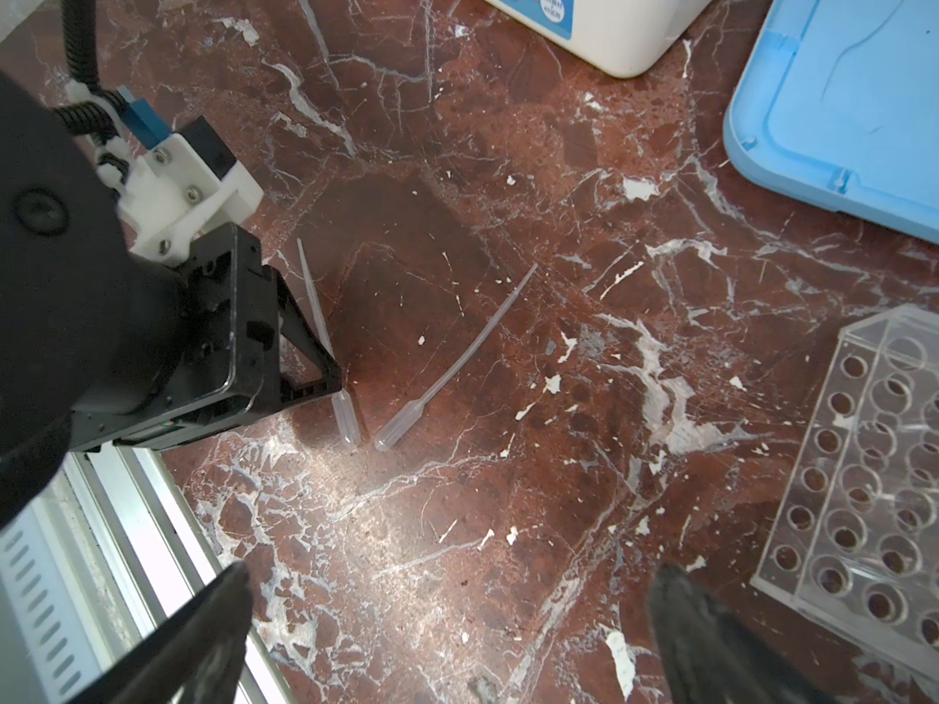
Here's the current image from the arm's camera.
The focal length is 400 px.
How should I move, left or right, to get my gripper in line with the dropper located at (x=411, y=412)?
left

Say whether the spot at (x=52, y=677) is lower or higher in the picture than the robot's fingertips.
lower

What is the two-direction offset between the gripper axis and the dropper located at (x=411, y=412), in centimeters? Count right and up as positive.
-1.8, -4.8

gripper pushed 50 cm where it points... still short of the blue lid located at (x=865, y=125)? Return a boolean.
false

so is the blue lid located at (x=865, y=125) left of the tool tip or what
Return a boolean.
false

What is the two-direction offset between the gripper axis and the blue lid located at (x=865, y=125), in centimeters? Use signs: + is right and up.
23.6, 9.5

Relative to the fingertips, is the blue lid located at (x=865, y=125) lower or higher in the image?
higher

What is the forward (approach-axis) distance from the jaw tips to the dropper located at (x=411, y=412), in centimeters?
13.6

